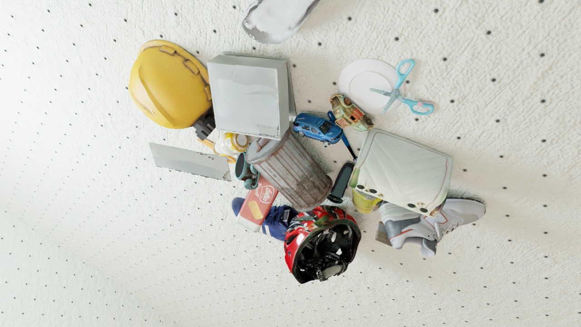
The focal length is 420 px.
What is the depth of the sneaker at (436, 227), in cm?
95.2
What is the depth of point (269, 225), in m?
1.204
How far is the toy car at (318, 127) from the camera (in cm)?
93.5
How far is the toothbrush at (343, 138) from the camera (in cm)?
96.8
